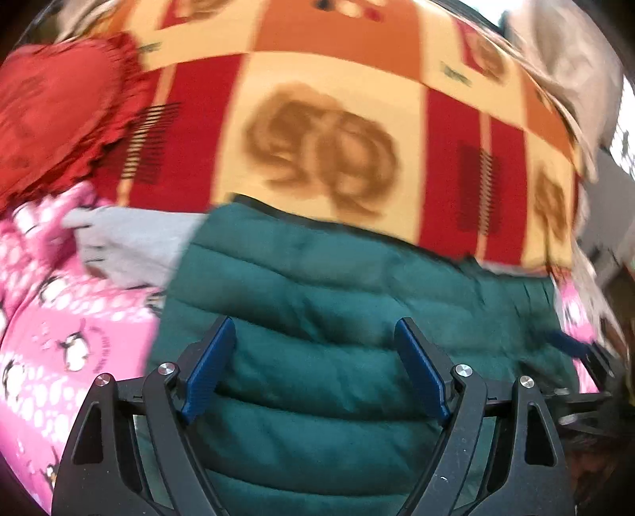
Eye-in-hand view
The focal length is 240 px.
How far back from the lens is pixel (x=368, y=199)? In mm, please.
302 millimetres or so.
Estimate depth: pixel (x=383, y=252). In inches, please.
Depth: 6.5 inches.
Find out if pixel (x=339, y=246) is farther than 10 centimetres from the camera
Yes
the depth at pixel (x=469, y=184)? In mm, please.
320 millimetres or so.
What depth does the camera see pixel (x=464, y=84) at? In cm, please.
Pixel (x=464, y=84) sits about 27.5 centimetres away.
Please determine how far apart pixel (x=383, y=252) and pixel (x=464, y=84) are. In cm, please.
About 37.5 centimetres, straight-line.
